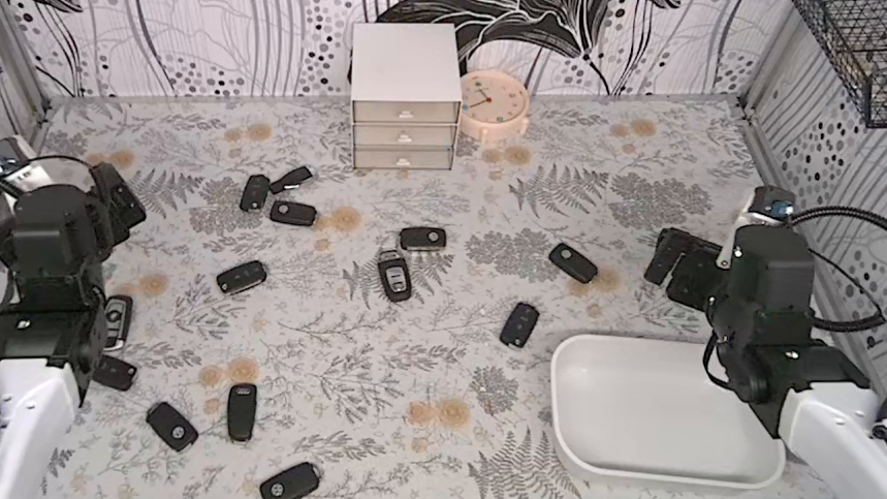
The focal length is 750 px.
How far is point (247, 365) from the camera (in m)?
0.94
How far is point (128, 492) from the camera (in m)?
0.85
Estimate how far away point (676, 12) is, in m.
1.16
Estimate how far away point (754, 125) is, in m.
1.26
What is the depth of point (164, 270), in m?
1.04
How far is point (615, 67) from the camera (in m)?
1.23
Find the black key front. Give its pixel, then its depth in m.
(284, 488), 0.834 m
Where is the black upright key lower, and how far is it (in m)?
(242, 397), 0.903 m
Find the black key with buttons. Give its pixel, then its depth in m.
(252, 273), 1.019 m
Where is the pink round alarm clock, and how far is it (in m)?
(492, 101), 1.198 m
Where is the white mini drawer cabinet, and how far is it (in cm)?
(406, 75), 106.9 cm
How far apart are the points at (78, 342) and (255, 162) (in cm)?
59.9
